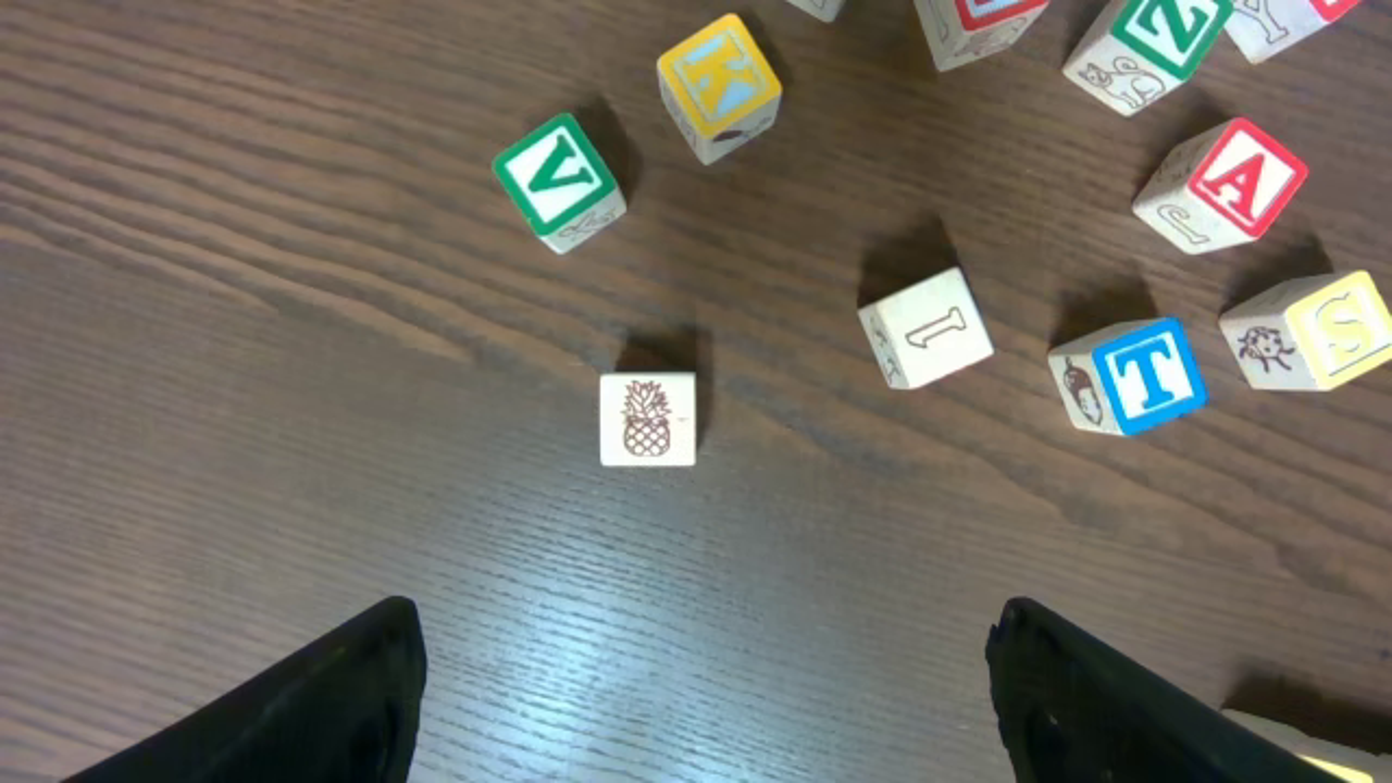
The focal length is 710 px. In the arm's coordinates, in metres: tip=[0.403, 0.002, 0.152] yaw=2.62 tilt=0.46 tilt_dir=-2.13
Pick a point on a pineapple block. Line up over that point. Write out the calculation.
Pineapple block: at (644, 399)
Where the gripper would land: (690, 488)
Gap right in the picture ≈ -0.015 m
Gap up in the picture ≈ 0.032 m
Picture right, in the arm's axes = (cos(yaw), sin(yaw)) = (cos(2.62), sin(2.62)) = (-0.867, 0.498)
Picture up, in the arm's axes = (-sin(yaw), cos(yaw)) = (-0.498, -0.867)
Move = gap right × picture right + gap up × picture up = -0.015 × (-0.867, 0.498) + 0.032 × (-0.498, -0.867) = (-0.003, -0.035) m
Target = tip + move = (0.403, 0.002) + (-0.003, -0.035) = (0.400, -0.033) m
Length of the move = √((-0.003)² + (-0.035)²) = 0.035 m
Lined up already (within 0.02 m)? 0.035 ≥ 0.02, so no
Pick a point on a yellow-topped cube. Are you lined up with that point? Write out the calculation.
Yellow-topped cube: at (723, 90)
Where the gripper would land: (690, 488)
Gap right in the picture ≈ 0.009 m
Gap up in the picture ≈ 0.130 m
Picture right, in the arm's axes = (cos(yaw), sin(yaw)) = (cos(2.62), sin(2.62)) = (-0.867, 0.498)
Picture up, in the arm's axes = (-sin(yaw), cos(yaw)) = (-0.498, -0.867)
Move = gap right × picture right + gap up × picture up = 0.009 × (-0.867, 0.498) + 0.130 × (-0.498, -0.867) = (-0.073, -0.108) m
Target = tip + move = (0.403, 0.002) + (-0.073, -0.108) = (0.330, -0.106) m
Length of the move = √((-0.073)² + (-0.108)²) = 0.130 m
Lined up (within 0.02 m)? 0.130 ≥ 0.02, so no
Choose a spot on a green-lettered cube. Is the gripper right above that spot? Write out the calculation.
Green-lettered cube: at (553, 172)
Where the gripper would land: (690, 488)
Gap right in the picture ≈ -0.045 m
Gap up in the picture ≈ 0.104 m
Picture right, in the arm's axes = (cos(yaw), sin(yaw)) = (cos(2.62), sin(2.62)) = (-0.867, 0.498)
Picture up, in the arm's axes = (-sin(yaw), cos(yaw)) = (-0.498, -0.867)
Move = gap right × picture right + gap up × picture up = -0.045 × (-0.867, 0.498) + 0.104 × (-0.498, -0.867) = (-0.013, -0.113) m
Target = tip + move = (0.403, 0.002) + (-0.013, -0.113) = (0.390, -0.111) m
Length of the move = √((-0.013)² + (-0.113)²) = 0.114 m
Lined up (within 0.02 m)? 0.114 ≥ 0.02, so no
